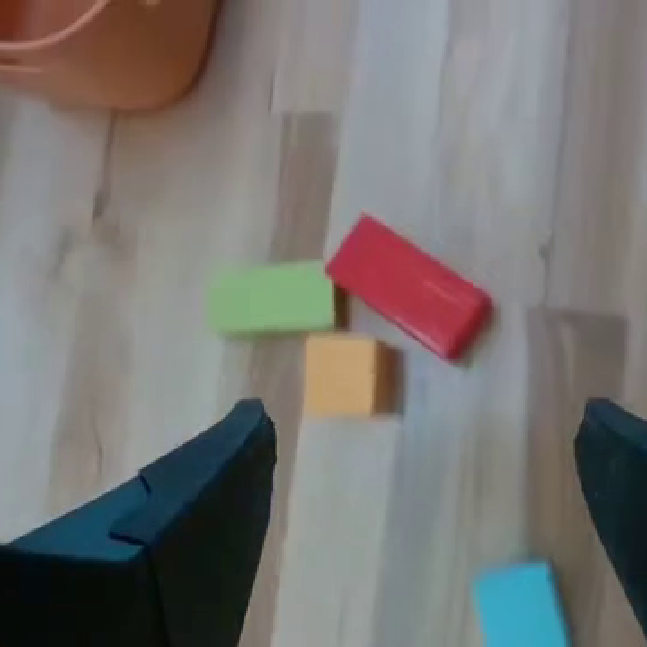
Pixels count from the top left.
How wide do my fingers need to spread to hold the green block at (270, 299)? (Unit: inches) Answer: About 1.2 inches.
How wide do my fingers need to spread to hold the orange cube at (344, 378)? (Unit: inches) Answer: About 1.7 inches.
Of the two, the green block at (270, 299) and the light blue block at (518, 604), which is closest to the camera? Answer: The light blue block.
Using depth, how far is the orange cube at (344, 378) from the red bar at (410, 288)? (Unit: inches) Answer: About 1.8 inches.
